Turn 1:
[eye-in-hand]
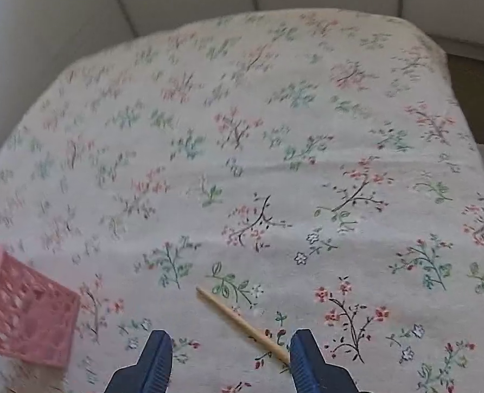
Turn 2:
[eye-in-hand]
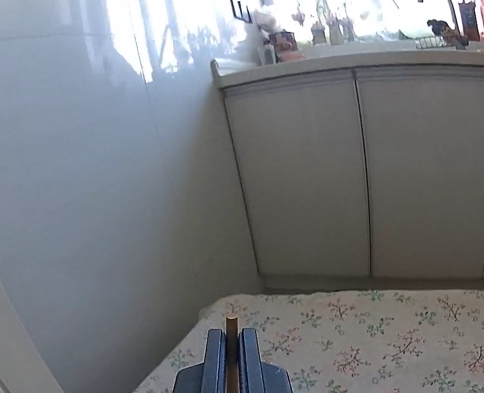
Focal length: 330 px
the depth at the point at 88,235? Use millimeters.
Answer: 534mm
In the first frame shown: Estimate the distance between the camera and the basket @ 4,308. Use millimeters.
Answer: 173mm
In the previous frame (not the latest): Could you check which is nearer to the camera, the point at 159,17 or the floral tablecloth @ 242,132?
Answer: the floral tablecloth @ 242,132
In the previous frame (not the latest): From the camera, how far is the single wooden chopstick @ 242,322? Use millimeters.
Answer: 225mm
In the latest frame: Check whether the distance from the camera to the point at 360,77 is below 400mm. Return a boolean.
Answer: false
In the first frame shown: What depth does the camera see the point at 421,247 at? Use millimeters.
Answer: 228mm
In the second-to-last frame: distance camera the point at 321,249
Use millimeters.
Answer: 244mm
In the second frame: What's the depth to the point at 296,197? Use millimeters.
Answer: 1040mm
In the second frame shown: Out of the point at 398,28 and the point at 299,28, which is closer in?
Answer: the point at 398,28
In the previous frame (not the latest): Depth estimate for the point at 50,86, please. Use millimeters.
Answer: 494mm
